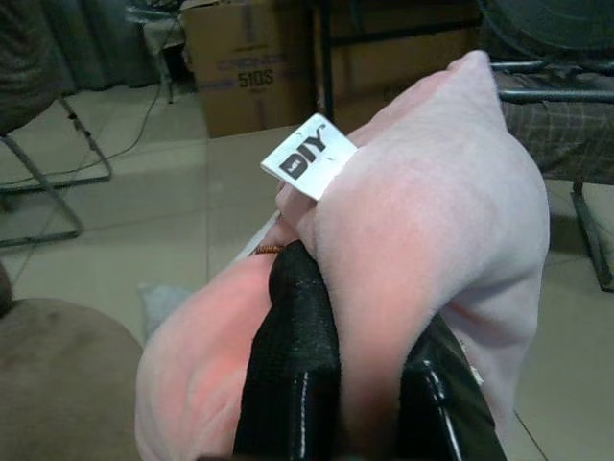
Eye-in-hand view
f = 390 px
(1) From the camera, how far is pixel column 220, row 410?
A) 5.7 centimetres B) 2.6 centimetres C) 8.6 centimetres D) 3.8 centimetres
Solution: C
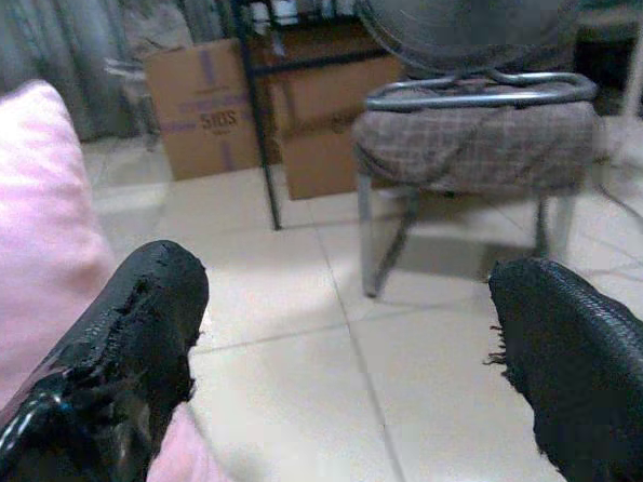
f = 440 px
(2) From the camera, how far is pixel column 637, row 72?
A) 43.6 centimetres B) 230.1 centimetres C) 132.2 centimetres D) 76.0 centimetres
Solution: C
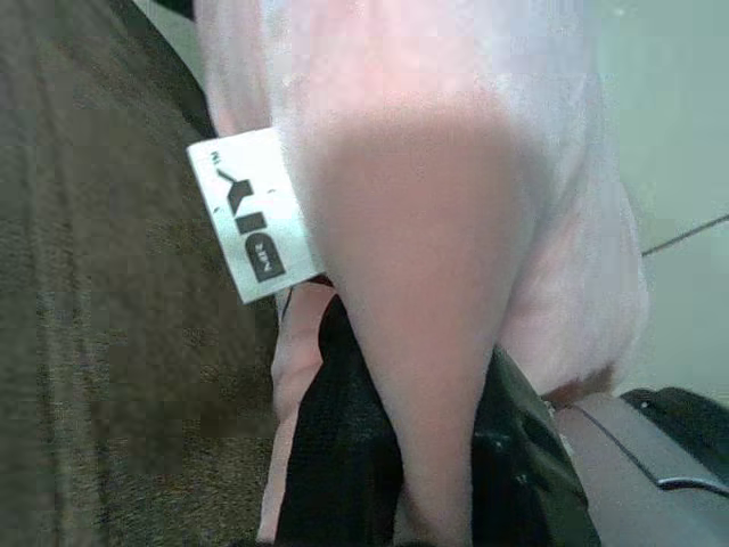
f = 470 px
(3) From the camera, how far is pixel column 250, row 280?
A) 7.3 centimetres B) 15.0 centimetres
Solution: A
